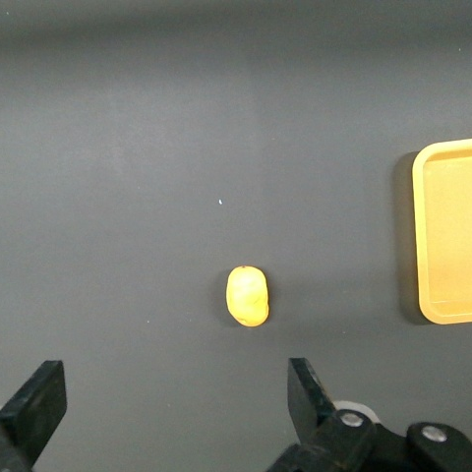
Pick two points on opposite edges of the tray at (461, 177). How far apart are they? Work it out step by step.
Real size ≈ 26.4 cm
Edges: (463, 141), (463, 322)
Size in pixels = 322 − 141 = 181 px
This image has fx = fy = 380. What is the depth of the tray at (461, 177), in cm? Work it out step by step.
Depth = focal length × real size ÷ size in pixels = 380 × 26.4 ÷ 181 = 55.4 cm
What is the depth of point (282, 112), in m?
0.561
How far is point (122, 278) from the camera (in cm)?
60.2
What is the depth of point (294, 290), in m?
0.592
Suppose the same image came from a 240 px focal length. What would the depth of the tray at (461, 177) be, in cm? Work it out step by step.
Depth = focal length × real size ÷ size in pixels = 240 × 26.4 ÷ 181 = 35.0 cm
